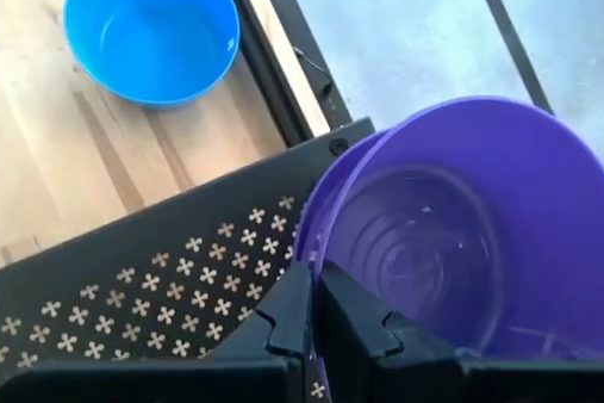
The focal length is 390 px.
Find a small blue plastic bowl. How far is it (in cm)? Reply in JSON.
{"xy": [154, 42], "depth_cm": 31.3}
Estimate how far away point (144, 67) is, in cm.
31.0
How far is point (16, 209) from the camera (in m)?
0.280
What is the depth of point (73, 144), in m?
0.294
